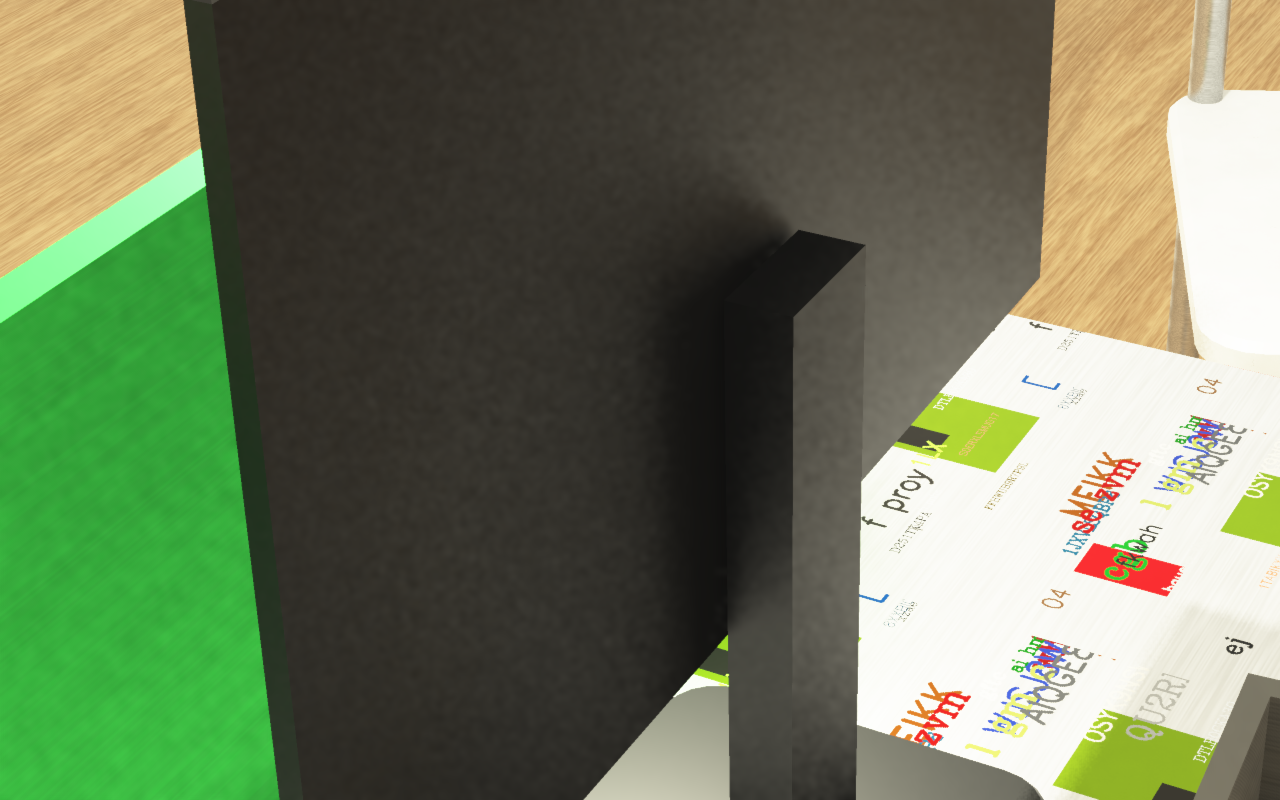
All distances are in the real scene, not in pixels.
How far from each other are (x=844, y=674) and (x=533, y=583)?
213mm

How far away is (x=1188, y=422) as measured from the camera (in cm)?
134.3

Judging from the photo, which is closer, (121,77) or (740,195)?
(740,195)

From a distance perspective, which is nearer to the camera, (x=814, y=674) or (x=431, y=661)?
(x=431, y=661)

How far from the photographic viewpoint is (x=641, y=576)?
88.0 cm

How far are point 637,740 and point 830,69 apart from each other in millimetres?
329

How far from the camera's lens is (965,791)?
1.090 m

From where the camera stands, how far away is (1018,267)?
1144 millimetres

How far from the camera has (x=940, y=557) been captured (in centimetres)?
124.8

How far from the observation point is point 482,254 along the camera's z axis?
740mm

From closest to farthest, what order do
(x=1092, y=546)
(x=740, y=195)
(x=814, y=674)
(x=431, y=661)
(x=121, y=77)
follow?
1. (x=431, y=661)
2. (x=740, y=195)
3. (x=814, y=674)
4. (x=1092, y=546)
5. (x=121, y=77)

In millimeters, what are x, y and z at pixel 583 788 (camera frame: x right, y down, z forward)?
(-18, 125, 879)

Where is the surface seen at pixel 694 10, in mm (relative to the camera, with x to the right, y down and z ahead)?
(16, -117, 820)

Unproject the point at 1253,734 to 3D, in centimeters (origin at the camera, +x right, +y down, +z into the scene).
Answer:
(22.7, 12.4, 101.2)

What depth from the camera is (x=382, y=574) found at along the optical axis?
0.732m

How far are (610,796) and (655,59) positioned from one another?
1.272 ft

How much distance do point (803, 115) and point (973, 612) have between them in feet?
1.206

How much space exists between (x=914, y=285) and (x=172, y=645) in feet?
1.015

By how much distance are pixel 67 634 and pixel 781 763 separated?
254mm

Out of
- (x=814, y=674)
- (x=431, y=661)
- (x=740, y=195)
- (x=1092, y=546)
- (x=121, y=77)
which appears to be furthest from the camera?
(x=121, y=77)

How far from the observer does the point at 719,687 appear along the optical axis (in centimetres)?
115.2

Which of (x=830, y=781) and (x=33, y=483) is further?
(x=830, y=781)

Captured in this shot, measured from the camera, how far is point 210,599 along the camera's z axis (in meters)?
1.026
